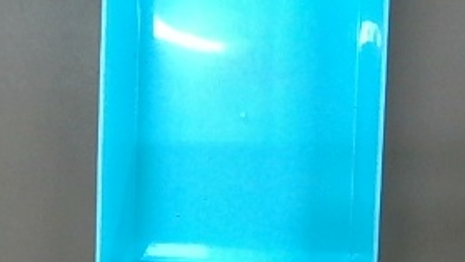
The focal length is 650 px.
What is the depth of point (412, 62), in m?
0.645
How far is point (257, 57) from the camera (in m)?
0.645
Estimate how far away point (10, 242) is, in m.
0.652
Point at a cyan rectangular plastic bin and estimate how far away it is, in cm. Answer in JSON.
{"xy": [240, 92], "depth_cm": 64.6}
